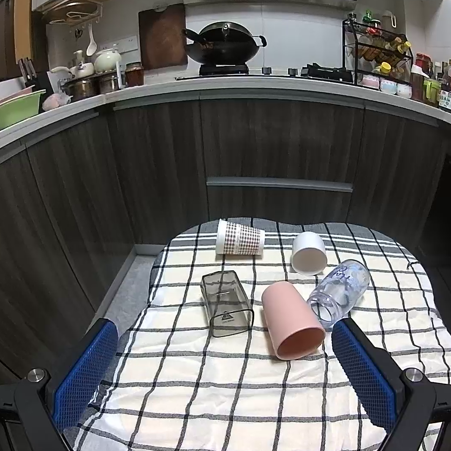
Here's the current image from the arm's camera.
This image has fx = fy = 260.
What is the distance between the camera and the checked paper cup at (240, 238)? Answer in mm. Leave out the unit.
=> 504
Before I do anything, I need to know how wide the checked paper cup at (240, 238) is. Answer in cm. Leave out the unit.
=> 6.3
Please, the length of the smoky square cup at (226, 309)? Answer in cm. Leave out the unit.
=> 10.4
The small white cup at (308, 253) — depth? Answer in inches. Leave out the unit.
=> 17.9
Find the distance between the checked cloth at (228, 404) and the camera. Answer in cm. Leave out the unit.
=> 29.5
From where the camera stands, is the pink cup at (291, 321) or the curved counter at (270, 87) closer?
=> pink cup
